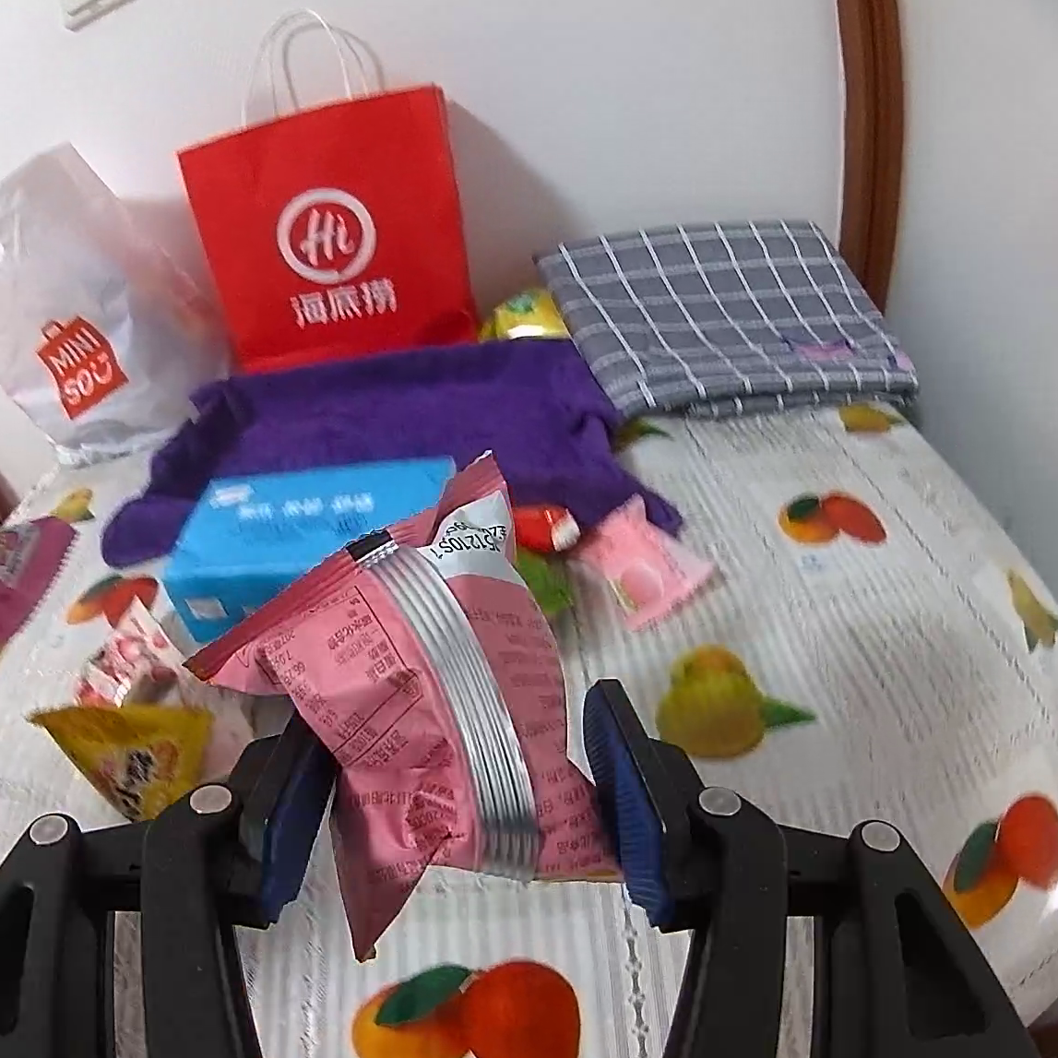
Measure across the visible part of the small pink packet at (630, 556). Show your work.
Physical span ≈ 6.2 cm
Opposite edges: (599, 525), (680, 605)
Span in pixels = √((680 − 599)² + (605 − 525)²) = 114 px
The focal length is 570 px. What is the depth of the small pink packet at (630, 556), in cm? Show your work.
Distance from the camera = focal length × physical span ÷ span in pixels = 570 × 6.2 ÷ 114 = 31.0 cm
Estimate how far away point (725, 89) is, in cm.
40.2
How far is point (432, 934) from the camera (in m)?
0.18
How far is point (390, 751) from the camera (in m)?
0.09
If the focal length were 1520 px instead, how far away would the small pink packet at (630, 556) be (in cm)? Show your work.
Distance from the camera = focal length × physical span ÷ span in pixels = 1520 × 6.2 ÷ 114 = 82.7 cm
